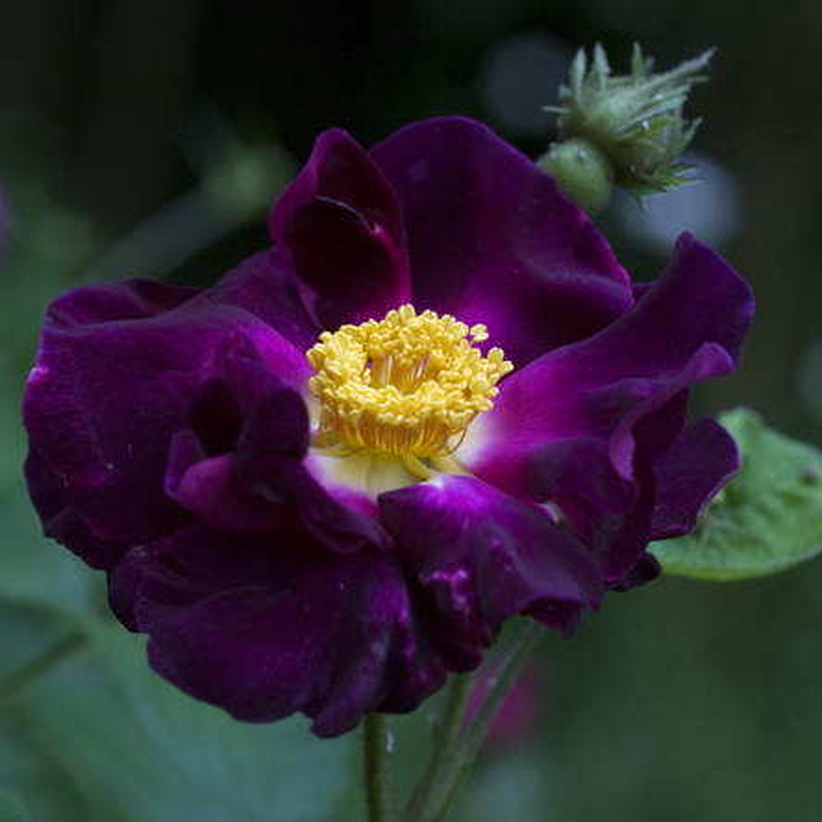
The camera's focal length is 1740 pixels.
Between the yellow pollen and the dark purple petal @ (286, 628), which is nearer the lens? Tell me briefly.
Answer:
Closer: the dark purple petal
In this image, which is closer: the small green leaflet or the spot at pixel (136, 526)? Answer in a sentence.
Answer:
The spot at pixel (136, 526) is closer to the camera.
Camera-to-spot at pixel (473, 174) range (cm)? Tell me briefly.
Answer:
Estimated at 17.6 cm.
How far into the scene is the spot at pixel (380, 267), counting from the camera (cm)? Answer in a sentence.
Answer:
It's 18.4 cm away.
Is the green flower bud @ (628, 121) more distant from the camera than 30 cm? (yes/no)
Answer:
no
